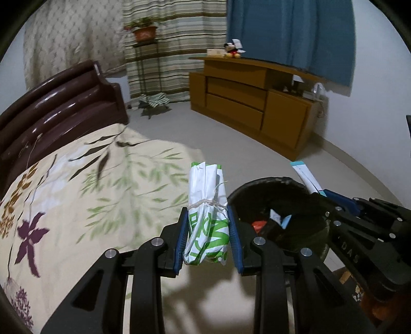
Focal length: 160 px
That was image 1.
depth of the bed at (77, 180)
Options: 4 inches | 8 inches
8 inches
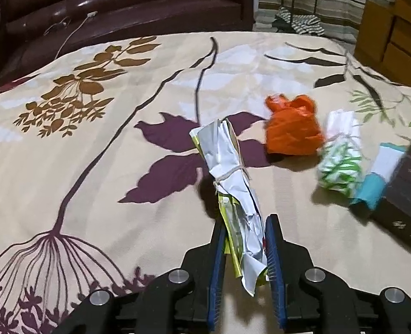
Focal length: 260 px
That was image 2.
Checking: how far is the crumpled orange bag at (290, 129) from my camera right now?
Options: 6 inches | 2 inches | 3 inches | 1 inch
6 inches
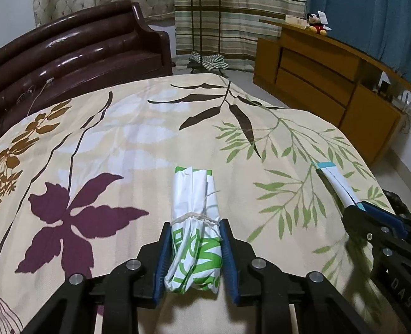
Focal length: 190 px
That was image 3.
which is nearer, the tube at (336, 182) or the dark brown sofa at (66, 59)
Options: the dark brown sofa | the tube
the tube
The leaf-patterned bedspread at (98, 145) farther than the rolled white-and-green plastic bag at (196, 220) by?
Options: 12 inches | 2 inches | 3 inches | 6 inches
3 inches
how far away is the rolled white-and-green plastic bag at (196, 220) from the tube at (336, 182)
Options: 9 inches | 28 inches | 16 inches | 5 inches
5 inches
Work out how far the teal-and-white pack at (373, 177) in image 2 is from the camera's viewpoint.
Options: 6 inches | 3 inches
6 inches
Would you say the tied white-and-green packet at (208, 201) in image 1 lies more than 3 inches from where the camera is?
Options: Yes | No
Yes
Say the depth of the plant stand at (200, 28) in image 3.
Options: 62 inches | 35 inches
62 inches
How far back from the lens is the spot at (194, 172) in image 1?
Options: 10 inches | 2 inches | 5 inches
5 inches
